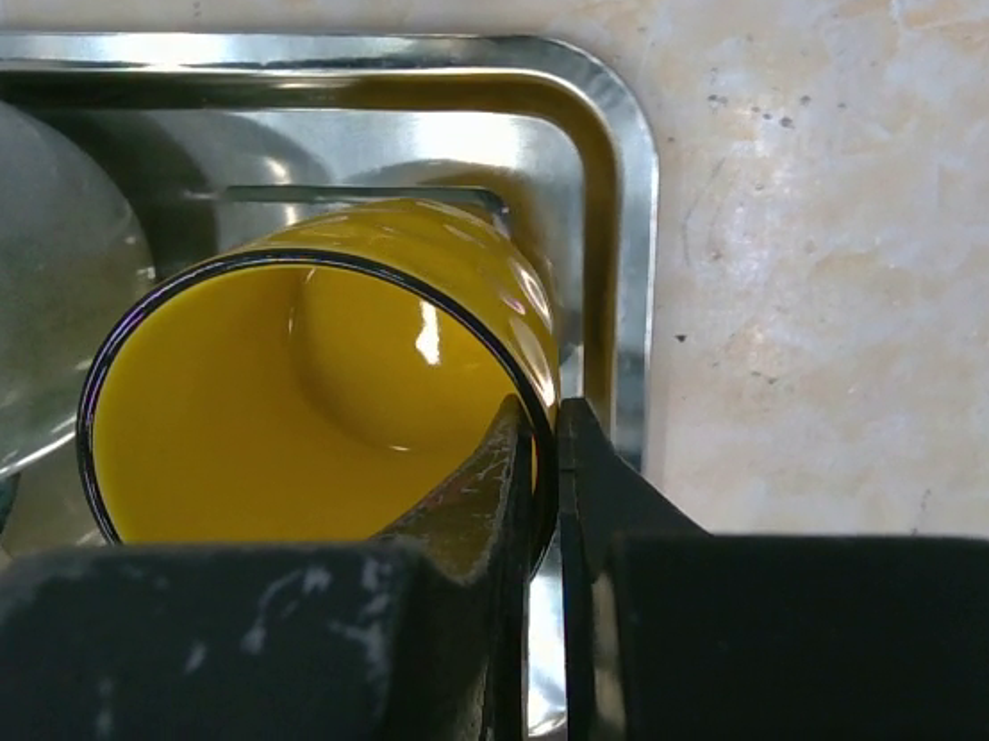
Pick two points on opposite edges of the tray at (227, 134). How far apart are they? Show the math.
Physical size: about 17.2 cm
Edge pixels: (47, 34), (652, 275)
Size in the image = sqrt((652 - 47)^2 + (275 - 34)^2) = 651 px
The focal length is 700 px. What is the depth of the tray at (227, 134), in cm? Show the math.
Distance = focal length * physical size / size in the image = 700 * 17.2 / 651 = 18.5 cm
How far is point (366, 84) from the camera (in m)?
0.18
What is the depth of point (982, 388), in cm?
21.1
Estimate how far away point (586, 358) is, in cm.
20.8
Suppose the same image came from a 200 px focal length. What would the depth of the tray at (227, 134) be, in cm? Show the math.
Distance = focal length * physical size / size in the image = 200 * 17.2 / 651 = 5.3 cm
